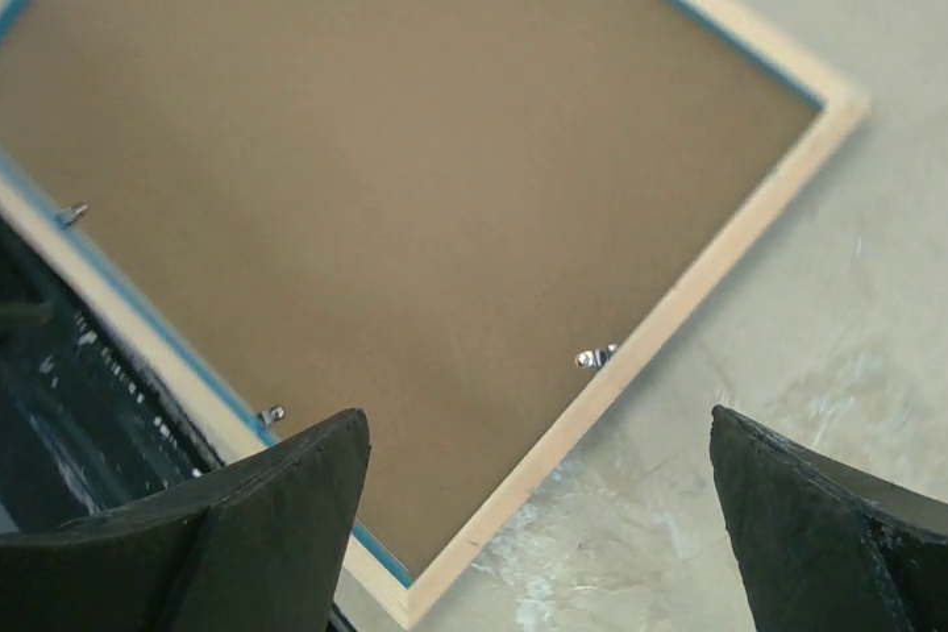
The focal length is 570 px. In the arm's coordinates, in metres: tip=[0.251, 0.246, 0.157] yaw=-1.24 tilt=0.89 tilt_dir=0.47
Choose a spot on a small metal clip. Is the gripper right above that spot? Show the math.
Small metal clip: pixel (594, 358)
Spot straight below the gripper: (591, 395)
Offset right in the image ≈ 0.002 m
Offset up in the image ≈ 0.018 m
Image right, in the arm's axes = (cos(yaw), sin(yaw)) = (cos(-1.24), sin(-1.24)) = (0.325, -0.946)
Image up, in the arm's axes = (-sin(yaw), cos(yaw)) = (0.946, 0.325)
Move = offset right × image right + offset up × image up = 0.002 × (0.325, -0.946) + 0.018 × (0.946, 0.325) = (0.018, 0.004) m
New position = tip + move = (0.251, 0.246) + (0.018, 0.004) = (0.269, 0.250) m
Length of the move = √(0.018² + 0.004²) = 0.018 m
Lined up (within 0.02 m)? 0.018 < 0.02, so yes
